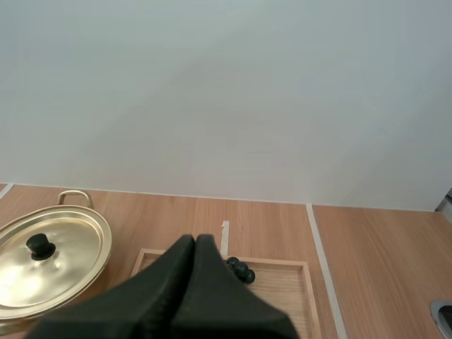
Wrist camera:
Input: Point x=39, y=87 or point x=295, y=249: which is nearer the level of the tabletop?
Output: point x=295, y=249
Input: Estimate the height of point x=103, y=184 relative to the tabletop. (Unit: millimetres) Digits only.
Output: 17
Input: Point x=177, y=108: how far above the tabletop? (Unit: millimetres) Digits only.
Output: 193
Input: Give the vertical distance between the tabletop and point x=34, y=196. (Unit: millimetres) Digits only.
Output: 0
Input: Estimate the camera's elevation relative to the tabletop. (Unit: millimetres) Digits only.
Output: 387
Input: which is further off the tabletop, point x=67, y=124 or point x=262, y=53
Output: point x=262, y=53
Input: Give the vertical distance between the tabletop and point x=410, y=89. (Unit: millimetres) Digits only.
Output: 247
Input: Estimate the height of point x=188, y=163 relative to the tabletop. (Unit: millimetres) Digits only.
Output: 83
